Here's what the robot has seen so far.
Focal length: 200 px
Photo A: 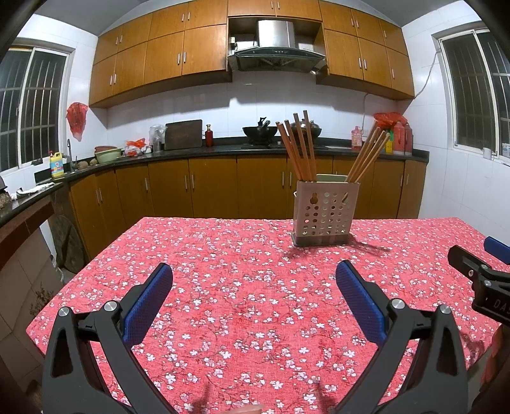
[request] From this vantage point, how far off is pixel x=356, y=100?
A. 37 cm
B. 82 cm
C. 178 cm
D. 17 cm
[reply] C.
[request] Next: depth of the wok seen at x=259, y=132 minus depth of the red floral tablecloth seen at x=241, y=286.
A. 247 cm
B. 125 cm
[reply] B.
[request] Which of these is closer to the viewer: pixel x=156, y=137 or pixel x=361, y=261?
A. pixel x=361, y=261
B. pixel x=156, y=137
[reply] A.
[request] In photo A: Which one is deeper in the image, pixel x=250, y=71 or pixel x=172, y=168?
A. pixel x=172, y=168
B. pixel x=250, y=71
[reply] B.
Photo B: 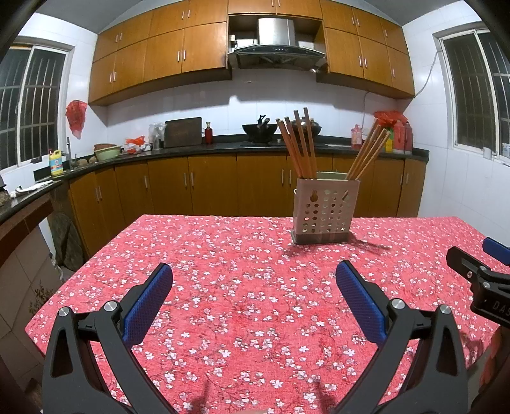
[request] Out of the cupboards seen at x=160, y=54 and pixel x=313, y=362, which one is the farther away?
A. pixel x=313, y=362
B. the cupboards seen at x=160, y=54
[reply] B.
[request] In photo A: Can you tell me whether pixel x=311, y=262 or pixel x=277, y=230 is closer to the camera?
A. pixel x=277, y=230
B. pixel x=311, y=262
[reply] B.
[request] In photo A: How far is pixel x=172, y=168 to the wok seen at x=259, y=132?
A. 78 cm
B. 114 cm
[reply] A.
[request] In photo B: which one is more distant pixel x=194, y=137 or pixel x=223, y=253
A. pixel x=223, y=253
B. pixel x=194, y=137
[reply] B.
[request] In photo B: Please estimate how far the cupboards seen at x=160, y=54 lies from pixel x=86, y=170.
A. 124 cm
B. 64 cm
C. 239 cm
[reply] A.
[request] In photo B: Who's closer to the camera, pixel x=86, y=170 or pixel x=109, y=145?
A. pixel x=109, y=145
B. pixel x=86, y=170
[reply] B.
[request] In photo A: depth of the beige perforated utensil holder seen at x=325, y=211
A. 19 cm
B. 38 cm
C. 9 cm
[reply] B.
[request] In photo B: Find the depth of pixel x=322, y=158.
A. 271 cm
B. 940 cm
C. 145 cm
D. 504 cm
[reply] C.
